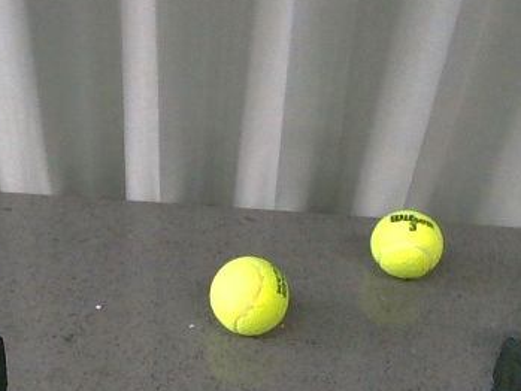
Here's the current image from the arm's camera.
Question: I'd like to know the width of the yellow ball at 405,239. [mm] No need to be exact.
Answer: 68 mm.

